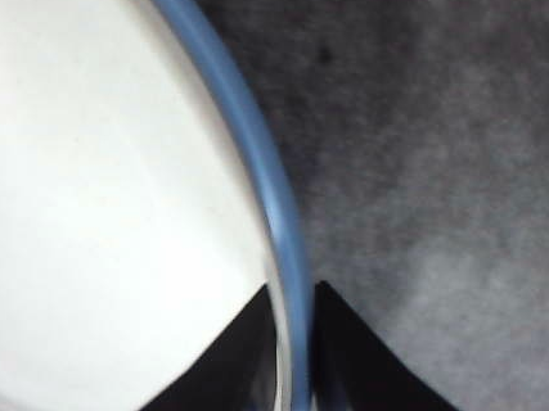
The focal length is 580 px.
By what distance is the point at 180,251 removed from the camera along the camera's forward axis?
0.146 meters

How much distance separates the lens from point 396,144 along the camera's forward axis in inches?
4.92

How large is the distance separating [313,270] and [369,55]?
0.059 m

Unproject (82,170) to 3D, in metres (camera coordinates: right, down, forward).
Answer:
(-0.048, -0.009, 0.149)

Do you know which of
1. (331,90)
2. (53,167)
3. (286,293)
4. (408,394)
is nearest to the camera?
(408,394)

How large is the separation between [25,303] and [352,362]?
12.6 cm

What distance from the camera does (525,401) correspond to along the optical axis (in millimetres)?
144

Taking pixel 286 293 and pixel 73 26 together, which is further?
pixel 73 26

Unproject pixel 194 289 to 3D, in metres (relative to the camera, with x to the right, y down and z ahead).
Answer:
(-0.020, 0.021, 0.150)

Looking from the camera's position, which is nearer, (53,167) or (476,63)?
(476,63)

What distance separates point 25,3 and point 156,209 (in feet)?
0.181

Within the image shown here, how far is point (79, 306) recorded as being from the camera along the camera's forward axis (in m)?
0.172

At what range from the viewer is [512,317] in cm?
13.4

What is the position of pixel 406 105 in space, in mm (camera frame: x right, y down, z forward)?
(28, -21, 120)

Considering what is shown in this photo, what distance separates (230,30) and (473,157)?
6.0cm

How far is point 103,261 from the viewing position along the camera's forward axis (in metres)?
0.160

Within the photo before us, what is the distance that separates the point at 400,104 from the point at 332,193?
28mm

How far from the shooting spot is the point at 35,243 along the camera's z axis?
0.167 m

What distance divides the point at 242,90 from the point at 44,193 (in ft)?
0.264

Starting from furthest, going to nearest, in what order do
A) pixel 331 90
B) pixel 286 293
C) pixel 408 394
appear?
pixel 331 90 → pixel 286 293 → pixel 408 394

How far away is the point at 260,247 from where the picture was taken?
0.131m

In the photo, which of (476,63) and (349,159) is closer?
(476,63)

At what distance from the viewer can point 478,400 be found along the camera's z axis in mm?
149
